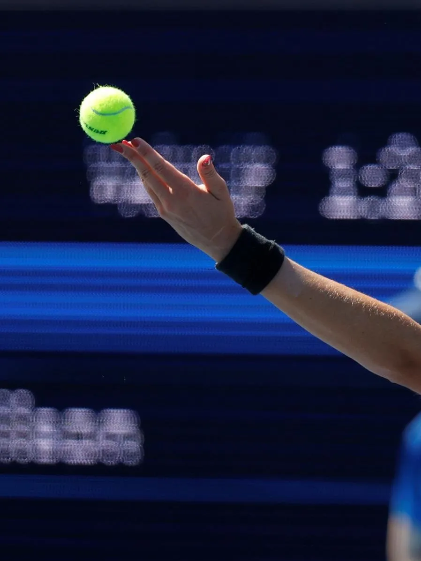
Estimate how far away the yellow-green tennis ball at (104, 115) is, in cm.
1095.2
